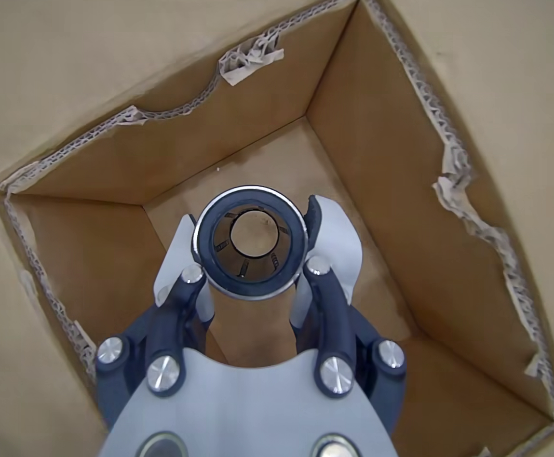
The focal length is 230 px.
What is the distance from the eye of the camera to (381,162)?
7.15 inches

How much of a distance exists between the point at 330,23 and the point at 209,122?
0.317ft

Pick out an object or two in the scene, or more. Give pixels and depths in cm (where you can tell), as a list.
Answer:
- hollow metal cylinder (249, 241)
- bare box floor (379, 287): 27.5 cm

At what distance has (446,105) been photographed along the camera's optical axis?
0.114 meters

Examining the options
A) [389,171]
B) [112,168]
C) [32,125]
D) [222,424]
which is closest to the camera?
[222,424]

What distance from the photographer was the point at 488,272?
0.453ft

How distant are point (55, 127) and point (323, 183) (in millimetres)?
233

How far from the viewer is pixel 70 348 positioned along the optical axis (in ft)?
0.354

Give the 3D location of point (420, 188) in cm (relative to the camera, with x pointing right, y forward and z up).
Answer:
(9.6, 15.7, 2.7)

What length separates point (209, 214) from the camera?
0.103 metres

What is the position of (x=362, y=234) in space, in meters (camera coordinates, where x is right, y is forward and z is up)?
(0.097, 0.272, -0.007)

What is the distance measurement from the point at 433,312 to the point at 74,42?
0.331 meters

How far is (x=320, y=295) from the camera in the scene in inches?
3.06

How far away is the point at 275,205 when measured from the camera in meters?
0.104

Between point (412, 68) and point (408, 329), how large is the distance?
27.4 centimetres

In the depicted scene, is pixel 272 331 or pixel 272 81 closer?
pixel 272 81

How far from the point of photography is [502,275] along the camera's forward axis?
0.424 feet

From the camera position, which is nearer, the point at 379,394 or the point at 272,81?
the point at 379,394
